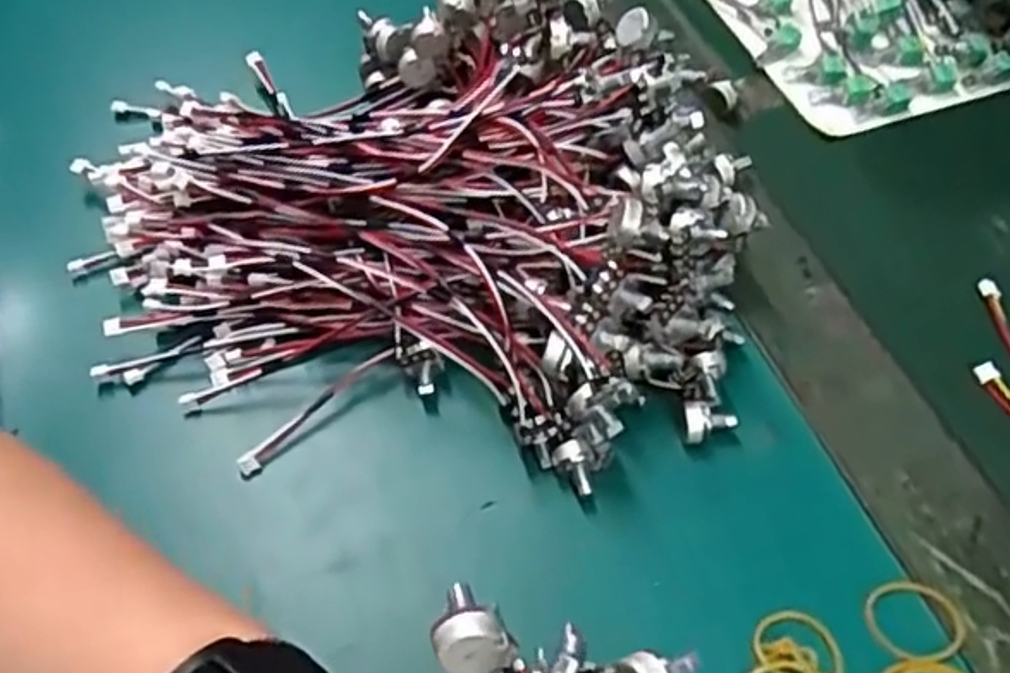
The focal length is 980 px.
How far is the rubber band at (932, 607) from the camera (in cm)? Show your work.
Edges: (864, 621), (965, 622)
Actual size ≈ 3.5 cm
Apparent size = √((965 - 864)² + (622 - 621)²) = 101 px
Depth = focal length × actual size / apparent size = 980 × 3.5 / 101 = 34.0 cm
